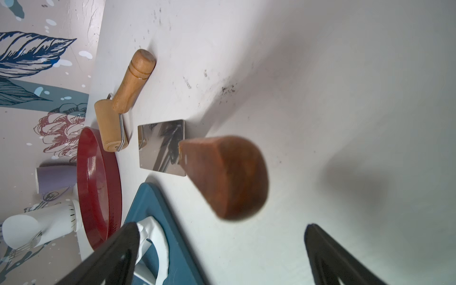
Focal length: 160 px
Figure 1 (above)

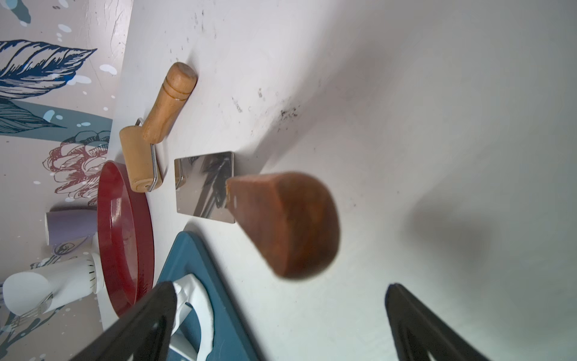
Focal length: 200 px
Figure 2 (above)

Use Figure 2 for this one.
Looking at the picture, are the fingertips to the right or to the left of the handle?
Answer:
Right.
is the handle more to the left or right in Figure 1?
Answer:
Left.
